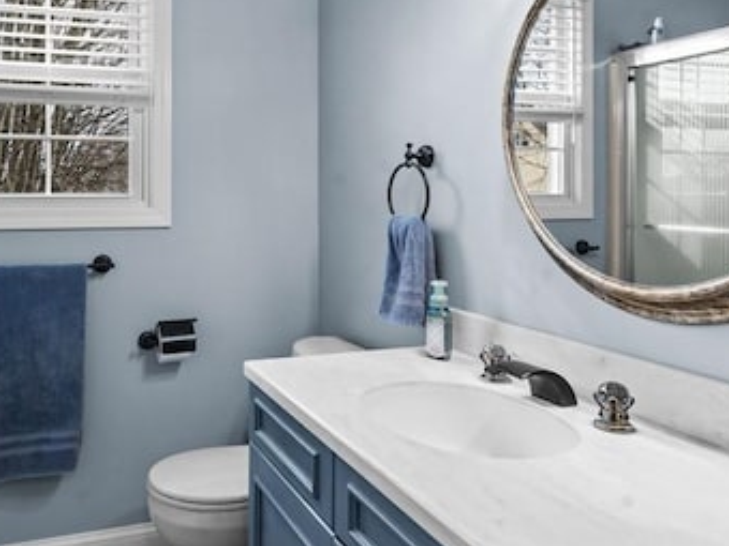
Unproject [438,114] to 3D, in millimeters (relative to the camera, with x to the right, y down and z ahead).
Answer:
(190, -424, 1905)

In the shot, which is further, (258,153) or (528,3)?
(258,153)

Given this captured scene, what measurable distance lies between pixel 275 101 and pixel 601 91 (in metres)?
1.32

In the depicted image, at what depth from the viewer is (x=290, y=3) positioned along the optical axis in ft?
8.13

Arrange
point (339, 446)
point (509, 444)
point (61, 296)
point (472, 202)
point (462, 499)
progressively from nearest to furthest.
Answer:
point (462, 499), point (339, 446), point (509, 444), point (472, 202), point (61, 296)

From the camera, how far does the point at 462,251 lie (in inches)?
73.0

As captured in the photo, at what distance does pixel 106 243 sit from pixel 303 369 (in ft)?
3.25

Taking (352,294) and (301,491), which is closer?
(301,491)

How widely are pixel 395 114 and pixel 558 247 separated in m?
0.75

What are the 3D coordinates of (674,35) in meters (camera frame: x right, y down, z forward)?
(0.53, -0.42, 1.31)

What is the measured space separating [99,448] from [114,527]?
0.27 metres

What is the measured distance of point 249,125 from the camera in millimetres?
2444

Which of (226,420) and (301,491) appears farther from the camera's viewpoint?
(226,420)

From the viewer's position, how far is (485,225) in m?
1.77

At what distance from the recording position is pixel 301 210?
2.57 metres

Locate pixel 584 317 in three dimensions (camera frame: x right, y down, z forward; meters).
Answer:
(0.43, 0.08, 1.52)

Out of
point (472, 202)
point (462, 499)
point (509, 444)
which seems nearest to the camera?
point (462, 499)

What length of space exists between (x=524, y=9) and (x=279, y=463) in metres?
1.12

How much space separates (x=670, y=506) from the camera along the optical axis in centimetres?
105

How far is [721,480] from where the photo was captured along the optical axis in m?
1.14

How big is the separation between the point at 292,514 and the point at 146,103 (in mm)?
1437

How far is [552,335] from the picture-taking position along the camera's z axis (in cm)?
160

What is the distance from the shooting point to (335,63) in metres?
2.42
